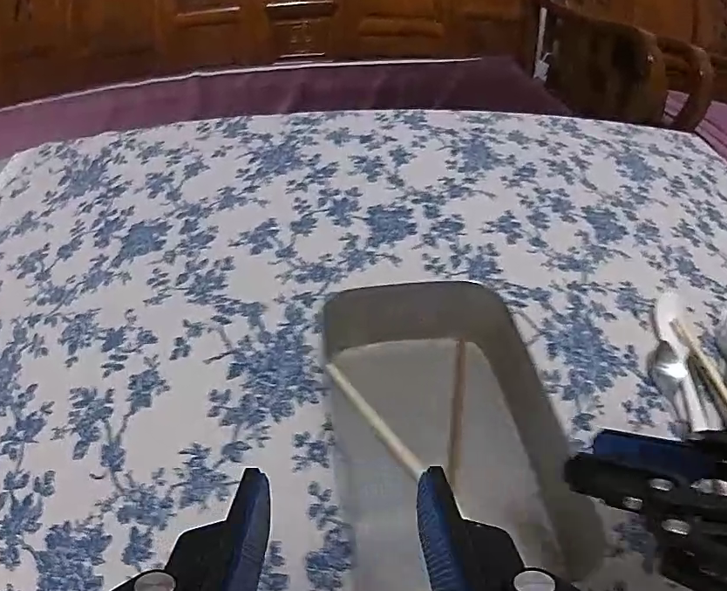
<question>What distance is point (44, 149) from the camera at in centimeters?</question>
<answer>62 centimeters</answer>
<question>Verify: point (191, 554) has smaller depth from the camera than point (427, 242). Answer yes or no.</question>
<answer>yes</answer>
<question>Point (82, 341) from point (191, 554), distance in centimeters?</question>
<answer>34 centimeters</answer>
